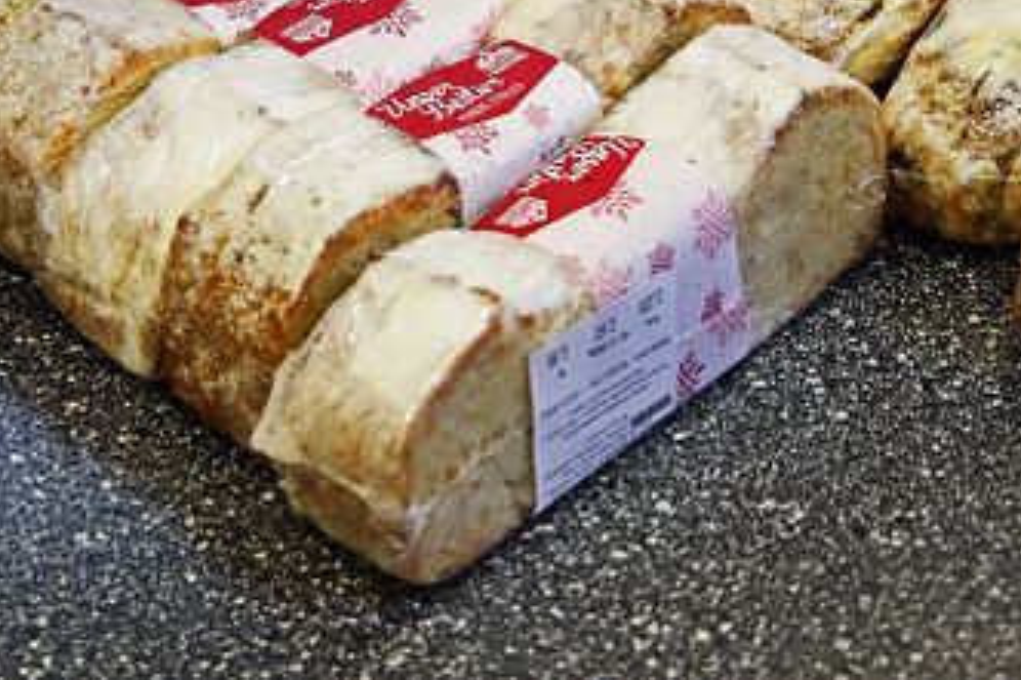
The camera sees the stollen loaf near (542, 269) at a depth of 947 millimeters.
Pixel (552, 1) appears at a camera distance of 1051 millimeters.
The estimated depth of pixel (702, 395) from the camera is 1005 millimeters.
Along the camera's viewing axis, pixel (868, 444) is 990 millimeters out.
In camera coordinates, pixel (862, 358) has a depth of 1017 millimeters.
